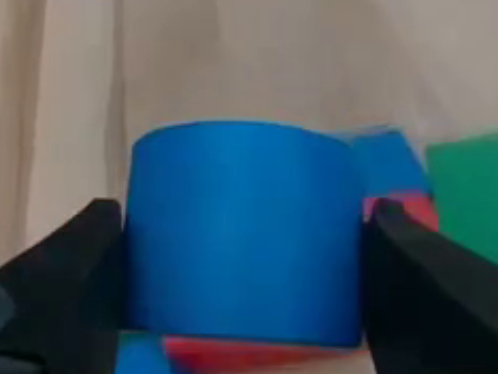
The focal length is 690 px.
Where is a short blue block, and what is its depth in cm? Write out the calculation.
Position in the image: (247, 188)
Endpoints: (243, 122), (243, 338)
Size in pixels = 338 − 122 = 216 px
Actual size ≈ 2.9 cm
Depth = focal length × actual size ÷ size in pixels = 690 × 2.9 ÷ 216 = 9.3 cm
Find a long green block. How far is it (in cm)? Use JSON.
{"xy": [488, 168], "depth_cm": 18.8}
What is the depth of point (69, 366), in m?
0.07
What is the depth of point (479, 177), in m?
0.19
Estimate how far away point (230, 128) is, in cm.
9.7
